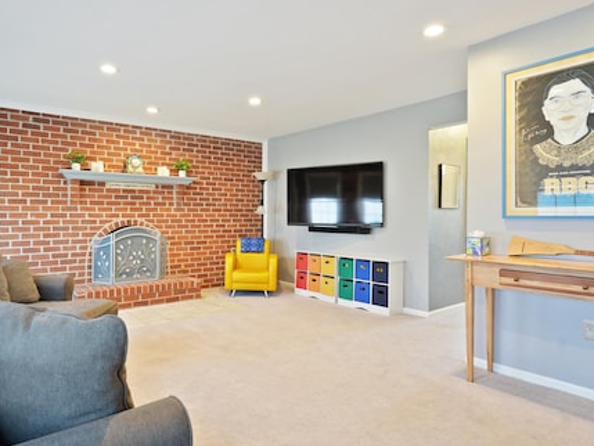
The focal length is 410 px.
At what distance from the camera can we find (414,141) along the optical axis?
4.87 m

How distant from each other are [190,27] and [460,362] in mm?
3130

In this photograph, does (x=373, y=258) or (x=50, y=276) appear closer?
(x=50, y=276)

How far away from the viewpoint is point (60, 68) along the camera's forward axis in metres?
3.32

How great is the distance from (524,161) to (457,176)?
2.27 metres

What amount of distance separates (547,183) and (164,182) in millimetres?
4272

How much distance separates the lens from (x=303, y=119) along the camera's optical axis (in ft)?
18.0

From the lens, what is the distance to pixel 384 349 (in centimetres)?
356

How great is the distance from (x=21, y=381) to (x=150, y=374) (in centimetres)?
202

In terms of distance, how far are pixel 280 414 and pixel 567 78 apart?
107 inches

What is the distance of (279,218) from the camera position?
6.68 m

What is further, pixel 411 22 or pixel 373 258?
pixel 373 258

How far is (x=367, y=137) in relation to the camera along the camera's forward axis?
5.34 meters

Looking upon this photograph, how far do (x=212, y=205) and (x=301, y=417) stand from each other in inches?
168

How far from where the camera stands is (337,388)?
2.73 m

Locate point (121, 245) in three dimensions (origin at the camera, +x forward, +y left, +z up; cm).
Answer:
(505, 227, -29)

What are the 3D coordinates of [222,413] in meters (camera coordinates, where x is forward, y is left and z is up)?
(2.31, 0.44, -1.09)

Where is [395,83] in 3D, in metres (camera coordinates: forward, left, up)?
(4.06, -0.90, 1.32)

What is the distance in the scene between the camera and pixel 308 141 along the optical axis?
612 cm

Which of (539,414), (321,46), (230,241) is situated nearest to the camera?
(539,414)

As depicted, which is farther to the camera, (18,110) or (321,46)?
(18,110)

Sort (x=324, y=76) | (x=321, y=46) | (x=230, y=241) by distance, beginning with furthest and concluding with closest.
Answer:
(x=230, y=241), (x=324, y=76), (x=321, y=46)

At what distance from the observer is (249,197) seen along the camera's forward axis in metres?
6.63
